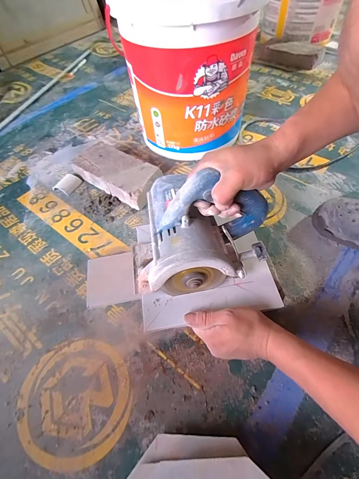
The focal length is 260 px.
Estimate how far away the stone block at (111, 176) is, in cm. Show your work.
Edge pixels: (72, 161), (147, 202)
True size ≈ 20.7 cm
Apparent size = √((147 − 72)² + (202 − 161)²) = 85 px
Distance = focal length × true size / apparent size = 260 × 20.7 / 85 = 63.3 cm
